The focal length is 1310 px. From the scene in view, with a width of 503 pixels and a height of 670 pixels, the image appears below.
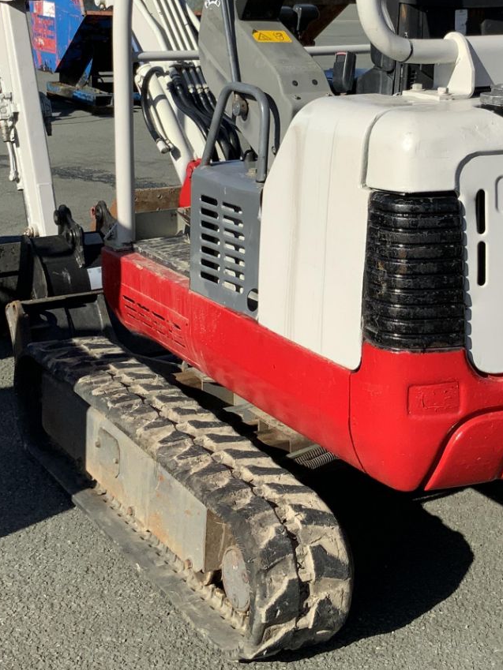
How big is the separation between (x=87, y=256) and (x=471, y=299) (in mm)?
3064

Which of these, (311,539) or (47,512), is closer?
(311,539)

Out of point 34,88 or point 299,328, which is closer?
point 299,328

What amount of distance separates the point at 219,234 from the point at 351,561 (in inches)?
41.9

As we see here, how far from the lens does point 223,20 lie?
13.7ft

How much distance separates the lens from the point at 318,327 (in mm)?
3445

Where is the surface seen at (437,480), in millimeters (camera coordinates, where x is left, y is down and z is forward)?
(-474, 367, 3348)

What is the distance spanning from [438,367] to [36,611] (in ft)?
4.85

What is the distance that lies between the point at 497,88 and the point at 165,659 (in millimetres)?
1768

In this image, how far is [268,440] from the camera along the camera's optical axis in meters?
4.22

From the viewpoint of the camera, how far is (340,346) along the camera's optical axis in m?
3.36

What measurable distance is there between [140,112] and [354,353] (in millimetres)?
2659

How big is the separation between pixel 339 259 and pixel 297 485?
71 centimetres

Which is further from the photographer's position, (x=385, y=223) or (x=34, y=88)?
(x=34, y=88)

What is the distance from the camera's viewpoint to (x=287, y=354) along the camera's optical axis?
3613mm

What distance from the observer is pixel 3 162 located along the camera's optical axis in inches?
459

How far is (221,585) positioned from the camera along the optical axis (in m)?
3.76

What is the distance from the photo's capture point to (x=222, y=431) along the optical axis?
3.99 meters

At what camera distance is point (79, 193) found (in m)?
10.1

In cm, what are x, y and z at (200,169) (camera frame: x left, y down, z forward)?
(16, -52, 409)

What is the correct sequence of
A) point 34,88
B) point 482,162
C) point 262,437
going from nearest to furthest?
point 482,162
point 262,437
point 34,88

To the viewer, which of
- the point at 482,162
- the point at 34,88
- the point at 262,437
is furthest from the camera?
the point at 34,88

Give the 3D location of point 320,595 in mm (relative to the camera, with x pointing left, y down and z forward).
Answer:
(-181, 671, 3463)
